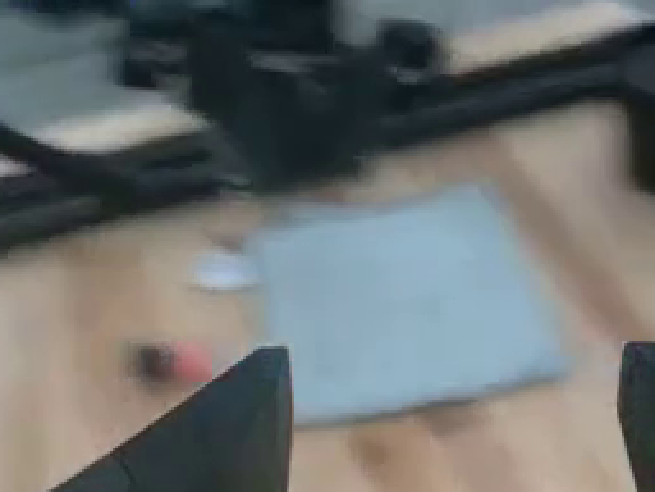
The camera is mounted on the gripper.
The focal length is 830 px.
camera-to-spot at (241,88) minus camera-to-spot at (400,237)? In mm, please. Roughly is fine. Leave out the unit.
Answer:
-178
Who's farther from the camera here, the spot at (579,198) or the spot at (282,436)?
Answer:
spot at (579,198)
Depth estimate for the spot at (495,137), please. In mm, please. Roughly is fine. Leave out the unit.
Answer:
712
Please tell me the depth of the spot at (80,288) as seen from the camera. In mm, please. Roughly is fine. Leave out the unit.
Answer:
624
